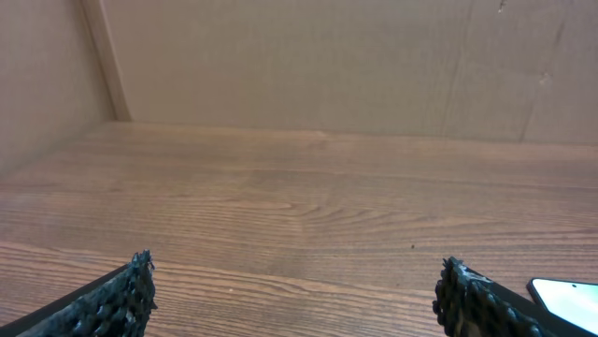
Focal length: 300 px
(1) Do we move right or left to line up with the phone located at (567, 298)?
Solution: right
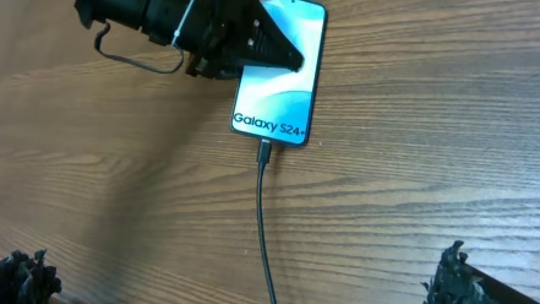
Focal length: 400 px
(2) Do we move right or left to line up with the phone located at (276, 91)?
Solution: right
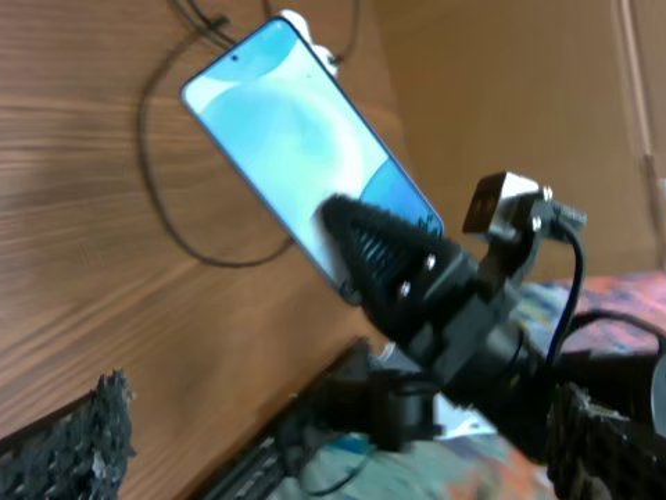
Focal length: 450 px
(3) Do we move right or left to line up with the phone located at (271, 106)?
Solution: left
